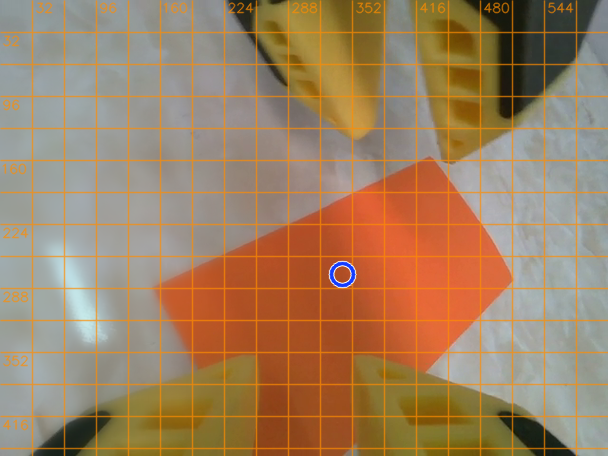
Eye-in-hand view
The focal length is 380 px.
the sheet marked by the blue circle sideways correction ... right 0.019 m
